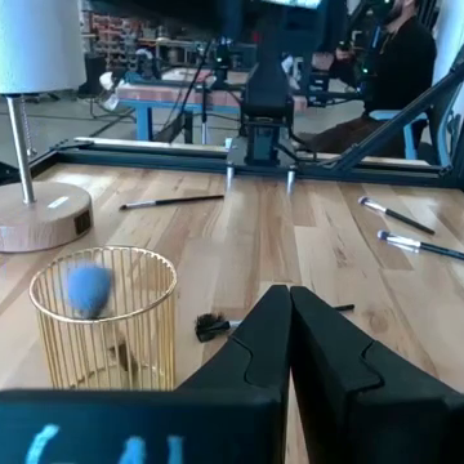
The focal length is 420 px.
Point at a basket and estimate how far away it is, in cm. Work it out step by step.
Location: (108, 352)
Edges: (37, 316), (174, 318)
Apparent span = √((174 - 37)² + (318 - 316)²) = 137 px
Physical span ≈ 7.2 cm
Distance from the camera = focal length × physical span / apparent span = 420 × 7.2 / 137 = 22.1 cm
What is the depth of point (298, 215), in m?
0.587
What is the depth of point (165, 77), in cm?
198.7
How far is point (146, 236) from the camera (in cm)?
50.6
